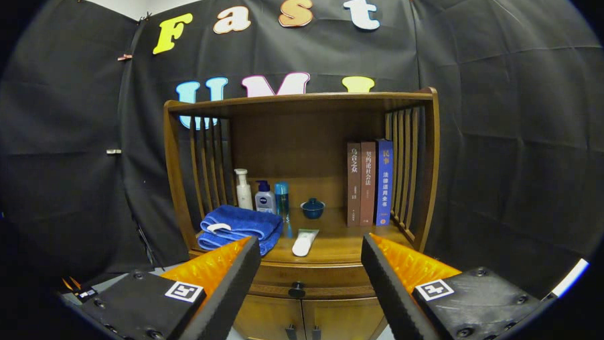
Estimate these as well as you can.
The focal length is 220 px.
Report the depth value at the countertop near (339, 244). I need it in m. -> ~0.505 m
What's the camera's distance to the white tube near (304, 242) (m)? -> ~0.492 m
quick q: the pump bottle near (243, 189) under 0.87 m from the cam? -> yes
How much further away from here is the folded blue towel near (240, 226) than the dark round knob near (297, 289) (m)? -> ~0.087 m
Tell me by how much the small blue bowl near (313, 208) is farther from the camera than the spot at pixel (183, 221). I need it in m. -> ~0.202 m
